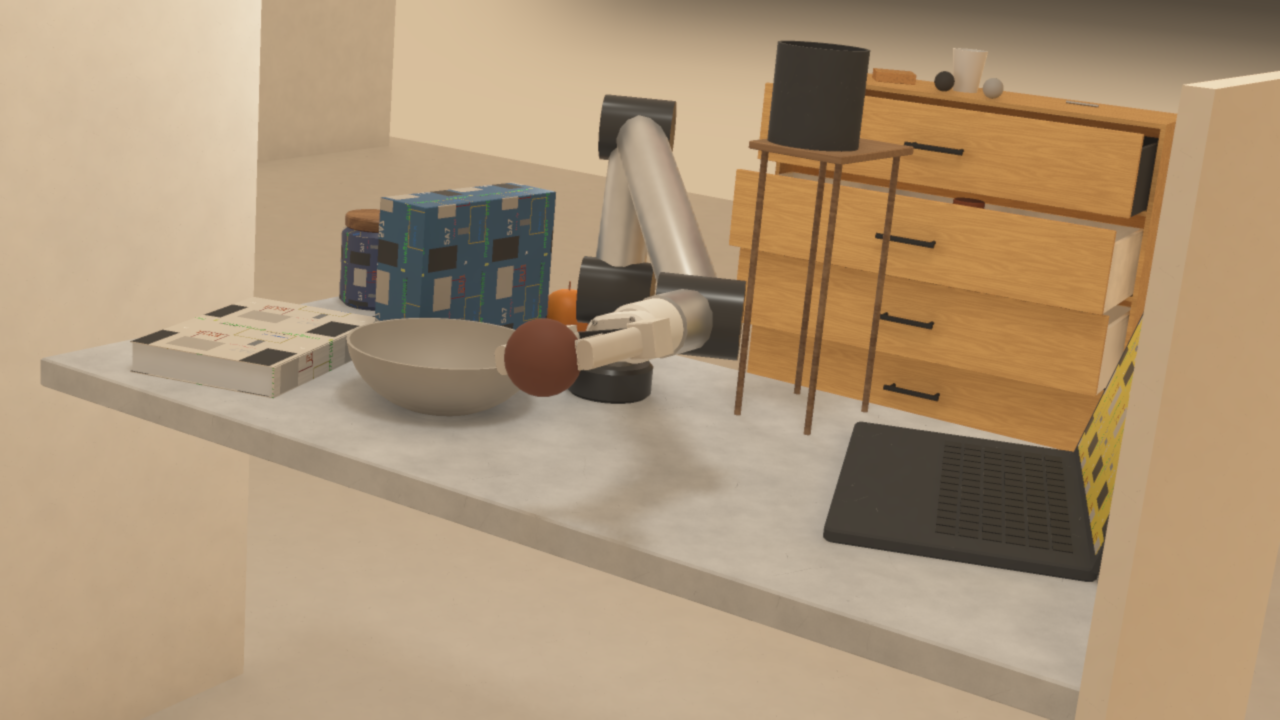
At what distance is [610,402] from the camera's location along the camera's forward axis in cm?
168.6

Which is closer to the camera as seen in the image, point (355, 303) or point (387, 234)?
point (387, 234)

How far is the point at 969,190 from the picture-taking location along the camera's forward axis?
309.6 cm

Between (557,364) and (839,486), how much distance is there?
38.4 cm

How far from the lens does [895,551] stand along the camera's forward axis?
1351 millimetres

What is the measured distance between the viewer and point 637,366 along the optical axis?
5.586ft

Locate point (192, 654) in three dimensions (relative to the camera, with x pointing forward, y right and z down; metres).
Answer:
(2.310, -0.620, 0.408)

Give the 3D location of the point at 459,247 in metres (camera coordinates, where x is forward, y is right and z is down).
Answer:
(1.743, -0.189, -0.118)

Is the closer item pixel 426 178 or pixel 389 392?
pixel 389 392

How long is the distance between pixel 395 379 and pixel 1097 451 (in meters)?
0.645

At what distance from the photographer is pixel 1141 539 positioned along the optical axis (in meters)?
1.095

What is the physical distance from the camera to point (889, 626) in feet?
3.962

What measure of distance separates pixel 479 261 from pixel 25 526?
0.693m

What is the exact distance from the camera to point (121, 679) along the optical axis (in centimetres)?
220.6

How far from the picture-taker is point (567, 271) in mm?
5227

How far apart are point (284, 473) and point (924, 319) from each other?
4.145 feet

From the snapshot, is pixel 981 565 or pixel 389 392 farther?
pixel 389 392

